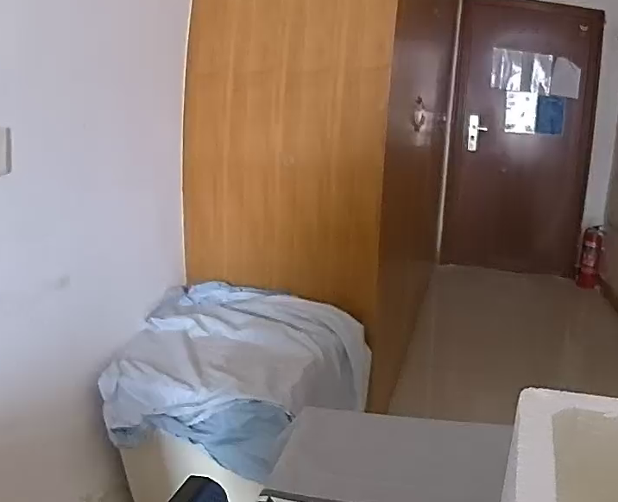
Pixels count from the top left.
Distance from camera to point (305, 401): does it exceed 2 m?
Nope.
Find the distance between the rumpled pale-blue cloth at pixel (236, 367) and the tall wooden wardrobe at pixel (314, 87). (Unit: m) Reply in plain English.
It's about 0.73 m.
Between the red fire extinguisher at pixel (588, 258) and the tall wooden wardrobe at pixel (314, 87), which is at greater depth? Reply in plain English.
The red fire extinguisher.
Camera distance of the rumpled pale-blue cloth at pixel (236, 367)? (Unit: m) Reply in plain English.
Approximately 1.17 m.
